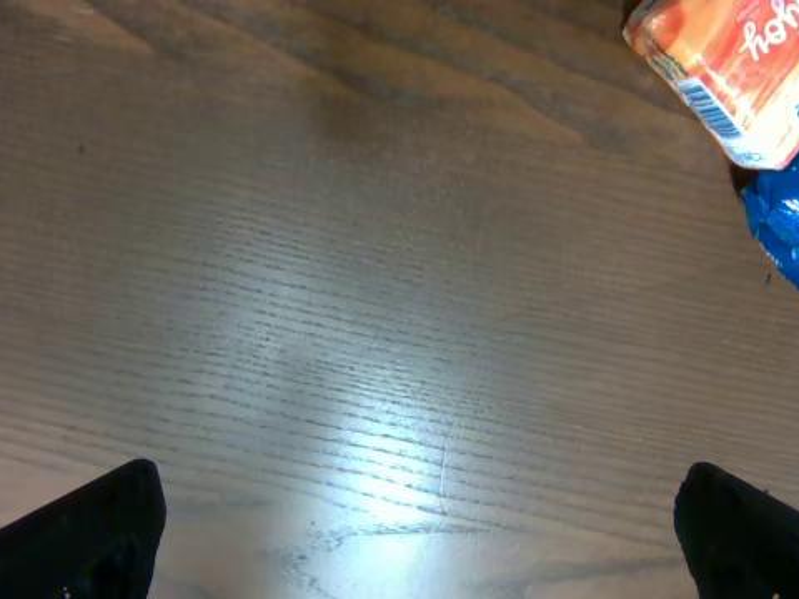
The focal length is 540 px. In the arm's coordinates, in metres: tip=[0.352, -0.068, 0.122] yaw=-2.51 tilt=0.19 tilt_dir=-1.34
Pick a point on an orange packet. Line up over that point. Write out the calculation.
Orange packet: pixel (766, 64)
Going straight down, the gripper lands at: (389, 290)
Error right in the picture ≈ 0.123 m
Error up in the picture ≈ 0.086 m
Picture right, in the arm's axes = (cos(yaw), sin(yaw)) = (cos(-2.51), sin(-2.51)) = (-0.807, -0.590)
Picture up, in the arm's axes = (-sin(yaw), cos(yaw)) = (0.590, -0.807)
Move = error right · picture right + error up · picture up = 0.123 · (-0.807, -0.590) + 0.086 · (0.590, -0.807) = (-0.049, -0.142) m
Goal = tip + move = (0.352, -0.068) + (-0.049, -0.142) = (0.303, -0.210) m
Distance to move = √((-0.049)² + (-0.142)²) = 0.150 m
Lined up before moving (within 0.02 m)? 0.150 ≥ 0.02, so no
